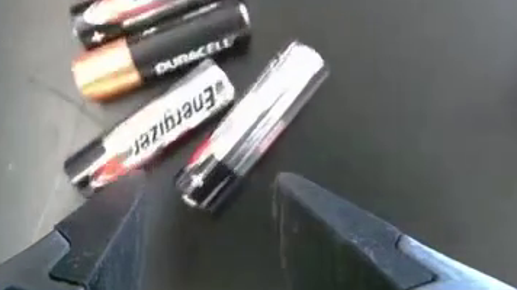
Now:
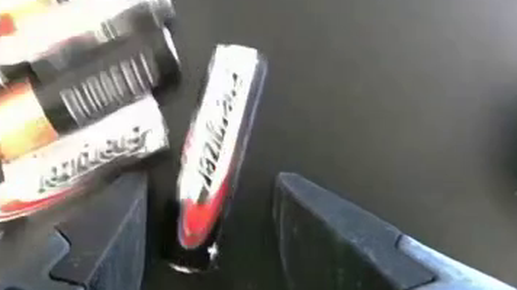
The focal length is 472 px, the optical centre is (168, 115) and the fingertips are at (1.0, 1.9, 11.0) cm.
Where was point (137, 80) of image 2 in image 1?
[213, 42]
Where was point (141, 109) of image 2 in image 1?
[213, 75]
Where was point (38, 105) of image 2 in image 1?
[130, 57]
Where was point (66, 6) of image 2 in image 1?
out of view
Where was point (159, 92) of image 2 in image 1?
[231, 52]
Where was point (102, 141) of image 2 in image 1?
[182, 104]
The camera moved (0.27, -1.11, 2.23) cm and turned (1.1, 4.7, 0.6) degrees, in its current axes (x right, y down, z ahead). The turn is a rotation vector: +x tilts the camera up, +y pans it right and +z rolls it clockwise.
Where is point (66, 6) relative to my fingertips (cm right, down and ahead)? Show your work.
In image 1: out of view, so can't triangulate
Estimated depth: about 11.1 cm
Right of the camera = (x - centre x) * depth / focal length = (66 - 168) * 11.1 / 472 = -2.4 cm
Down from the camera = (y - centre y) * depth / focal length = (6 - 115) * 11.1 / 472 = -2.6 cm
Offset = (right, down, depth) - fingertips = (-2.4, -2.6, 11.1) - (1.0, 1.9, 11.0) = (-3.4, -4.5, 0.1) cm
Would closing now pinch that exact spot? no
